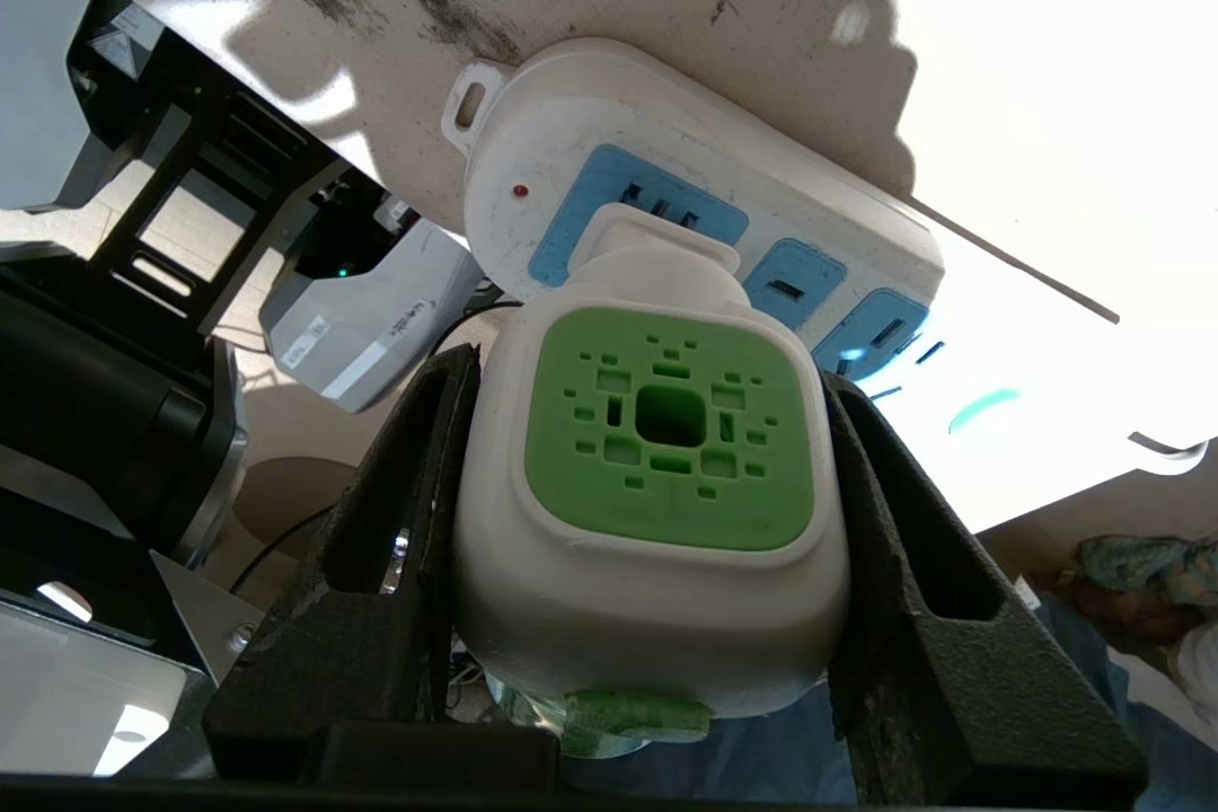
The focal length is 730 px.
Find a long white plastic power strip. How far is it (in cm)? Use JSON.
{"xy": [751, 191], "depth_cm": 14.7}
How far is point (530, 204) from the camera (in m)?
0.153
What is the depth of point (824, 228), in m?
0.152
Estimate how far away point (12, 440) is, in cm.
29.8
